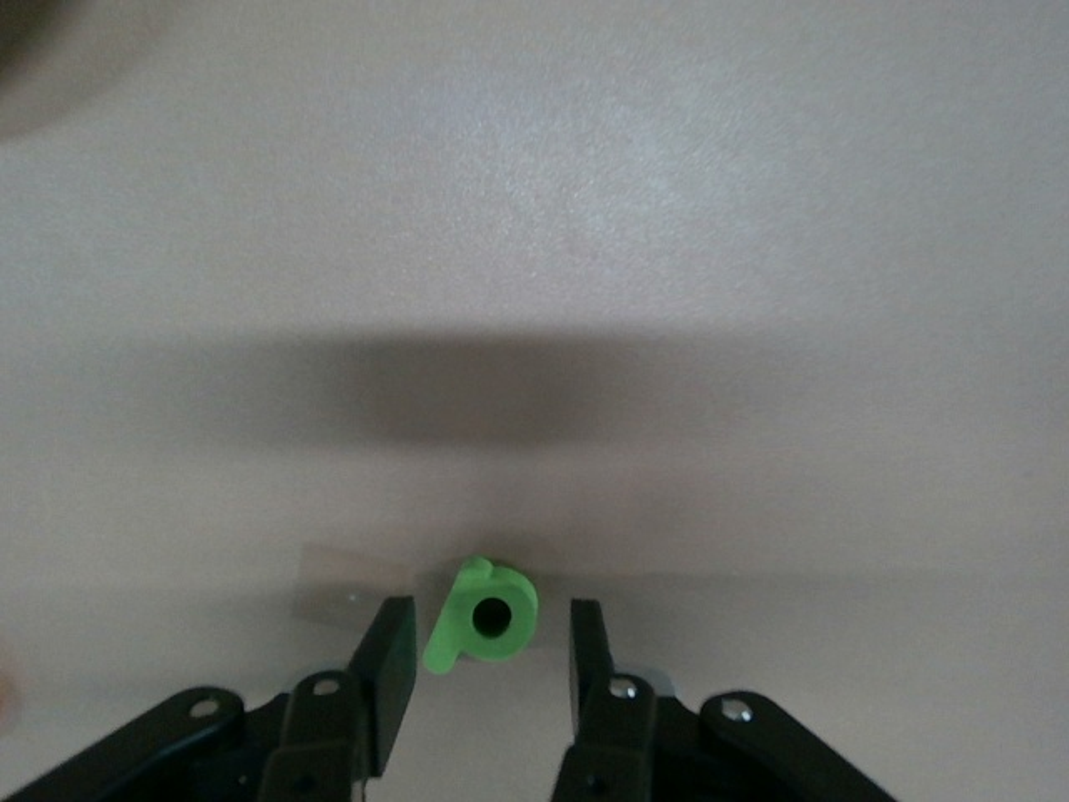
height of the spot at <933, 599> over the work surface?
Its height is 0.000 metres.
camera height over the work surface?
The camera is at 0.165 metres.
